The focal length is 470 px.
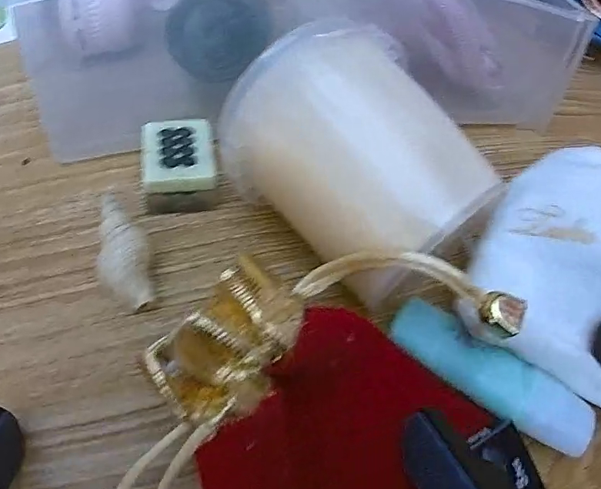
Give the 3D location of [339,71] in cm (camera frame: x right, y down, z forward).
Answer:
(1.1, -4.5, 11.7)

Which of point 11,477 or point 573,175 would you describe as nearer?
point 11,477

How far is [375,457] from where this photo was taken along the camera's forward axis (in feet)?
0.348

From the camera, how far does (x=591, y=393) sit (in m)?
0.122

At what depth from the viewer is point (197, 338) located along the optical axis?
101 mm

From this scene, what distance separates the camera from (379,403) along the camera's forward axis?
113mm

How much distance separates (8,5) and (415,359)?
15.6 cm

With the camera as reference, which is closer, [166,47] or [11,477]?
[11,477]

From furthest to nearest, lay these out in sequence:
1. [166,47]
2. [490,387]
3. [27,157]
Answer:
[27,157] > [166,47] > [490,387]

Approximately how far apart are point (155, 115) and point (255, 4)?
57 mm

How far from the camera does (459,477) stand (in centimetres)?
8.2

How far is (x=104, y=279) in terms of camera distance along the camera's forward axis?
5.10 inches

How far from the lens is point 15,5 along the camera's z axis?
0.110 metres

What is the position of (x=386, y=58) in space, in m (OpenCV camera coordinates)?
(0.026, -0.053, 0.127)

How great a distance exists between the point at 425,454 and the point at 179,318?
7.8 cm

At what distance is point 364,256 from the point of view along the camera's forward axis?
0.111m

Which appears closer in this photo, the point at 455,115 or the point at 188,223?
the point at 188,223

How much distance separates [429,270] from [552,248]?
5.9 cm

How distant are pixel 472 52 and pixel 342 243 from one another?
128 millimetres

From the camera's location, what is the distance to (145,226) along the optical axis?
154mm

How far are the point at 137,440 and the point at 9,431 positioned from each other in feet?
0.107

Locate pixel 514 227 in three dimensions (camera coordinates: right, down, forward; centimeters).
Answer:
(6.8, -0.6, 13.9)

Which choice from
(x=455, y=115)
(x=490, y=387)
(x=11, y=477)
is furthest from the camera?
(x=455, y=115)
